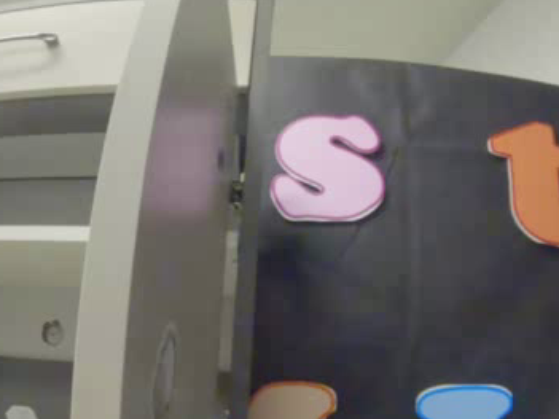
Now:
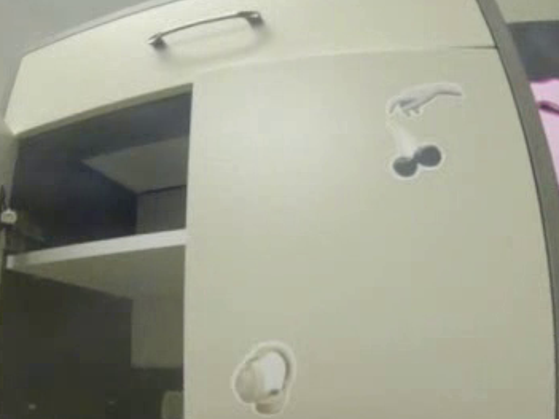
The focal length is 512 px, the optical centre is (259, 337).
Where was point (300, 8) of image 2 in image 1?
[91, 35]
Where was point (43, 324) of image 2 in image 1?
out of view
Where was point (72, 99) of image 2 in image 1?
out of view
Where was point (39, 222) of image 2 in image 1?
out of view
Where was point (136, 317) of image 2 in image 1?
out of view
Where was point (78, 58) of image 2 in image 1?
out of view
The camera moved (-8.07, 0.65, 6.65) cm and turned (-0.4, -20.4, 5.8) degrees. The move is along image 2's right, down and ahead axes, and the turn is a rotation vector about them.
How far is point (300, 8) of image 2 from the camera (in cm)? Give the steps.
In image 1: (91, 35)
Lens distortion: too large to triangulate
Estimated depth ≈ 37.6 cm
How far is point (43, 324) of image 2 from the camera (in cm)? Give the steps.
In image 1: out of view, so can't triangulate
Estimated depth ≈ 54.4 cm
